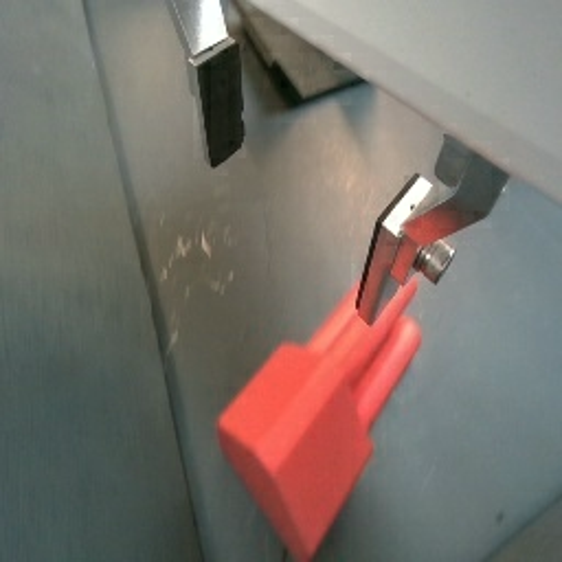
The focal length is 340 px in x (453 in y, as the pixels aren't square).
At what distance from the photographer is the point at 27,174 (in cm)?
17.6

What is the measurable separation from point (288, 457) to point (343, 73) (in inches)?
10.10

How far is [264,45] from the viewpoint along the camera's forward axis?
0.254 metres

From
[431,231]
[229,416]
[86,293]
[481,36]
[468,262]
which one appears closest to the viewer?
[481,36]

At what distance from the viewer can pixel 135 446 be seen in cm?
14.3

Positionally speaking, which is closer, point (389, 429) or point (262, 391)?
point (262, 391)

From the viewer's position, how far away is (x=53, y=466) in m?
0.118

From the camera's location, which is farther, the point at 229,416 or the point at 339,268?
the point at 339,268

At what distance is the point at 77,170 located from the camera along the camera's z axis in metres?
0.204

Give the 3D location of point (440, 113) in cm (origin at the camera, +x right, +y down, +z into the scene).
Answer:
(3.1, -2.4, 6.3)

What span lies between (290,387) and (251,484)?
1.56 inches

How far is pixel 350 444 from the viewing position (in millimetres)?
134

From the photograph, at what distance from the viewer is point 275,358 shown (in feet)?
0.511

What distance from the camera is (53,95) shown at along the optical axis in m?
0.225

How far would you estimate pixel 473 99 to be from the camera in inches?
2.30

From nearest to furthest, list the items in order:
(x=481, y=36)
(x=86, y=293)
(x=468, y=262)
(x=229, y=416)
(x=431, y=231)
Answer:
1. (x=481, y=36)
2. (x=431, y=231)
3. (x=229, y=416)
4. (x=86, y=293)
5. (x=468, y=262)

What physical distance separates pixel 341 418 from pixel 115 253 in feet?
0.456

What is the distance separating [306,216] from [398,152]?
0.289 feet

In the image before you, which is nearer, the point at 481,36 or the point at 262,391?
the point at 481,36

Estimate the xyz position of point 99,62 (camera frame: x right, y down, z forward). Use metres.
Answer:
(-0.160, -0.150, 0.310)

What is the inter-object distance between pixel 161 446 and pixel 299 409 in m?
0.068

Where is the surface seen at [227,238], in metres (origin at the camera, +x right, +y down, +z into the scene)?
(-0.031, -0.021, 0.223)

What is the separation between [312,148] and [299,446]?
0.612ft
